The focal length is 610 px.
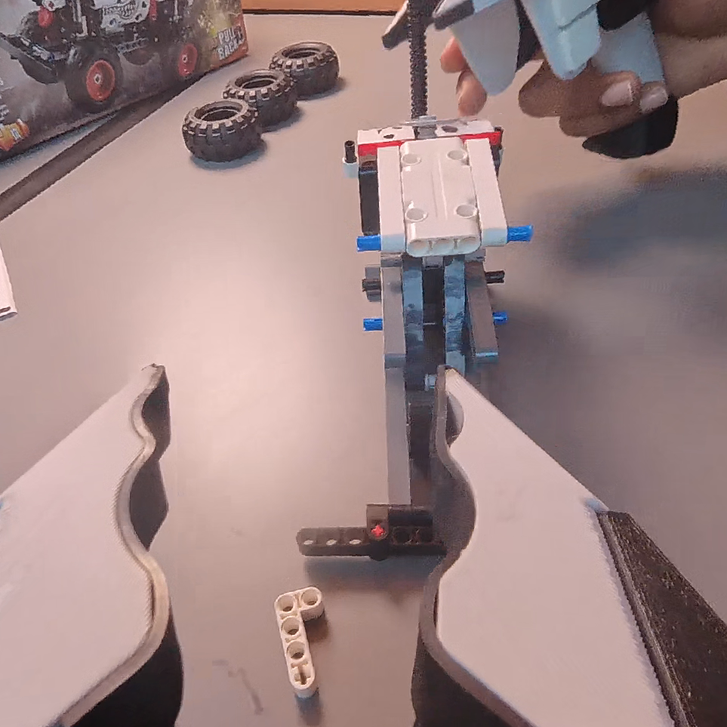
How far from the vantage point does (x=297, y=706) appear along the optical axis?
0.169 metres

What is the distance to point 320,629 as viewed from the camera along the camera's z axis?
0.613 ft

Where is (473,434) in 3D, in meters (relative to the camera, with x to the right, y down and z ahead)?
(0.019, 0.014, 0.113)

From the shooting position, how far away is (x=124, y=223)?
39.1cm

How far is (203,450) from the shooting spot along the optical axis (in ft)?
0.809

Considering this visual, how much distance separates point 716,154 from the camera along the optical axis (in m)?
0.402

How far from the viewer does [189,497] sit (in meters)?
0.228

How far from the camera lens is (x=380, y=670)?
0.579 ft

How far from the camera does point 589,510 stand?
0.094 metres

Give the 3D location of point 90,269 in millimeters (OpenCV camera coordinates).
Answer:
(-163, -53, 355)

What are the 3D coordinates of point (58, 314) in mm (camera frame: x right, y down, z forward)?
(-168, -24, 323)

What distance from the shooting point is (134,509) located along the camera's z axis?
90mm
